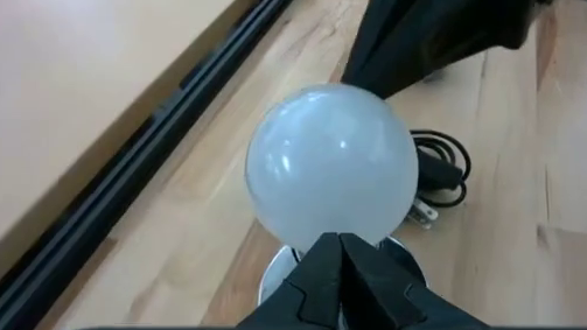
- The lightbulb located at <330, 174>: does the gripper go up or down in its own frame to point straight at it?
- Move up.
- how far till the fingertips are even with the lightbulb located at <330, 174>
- About 8 millimetres, forward only.
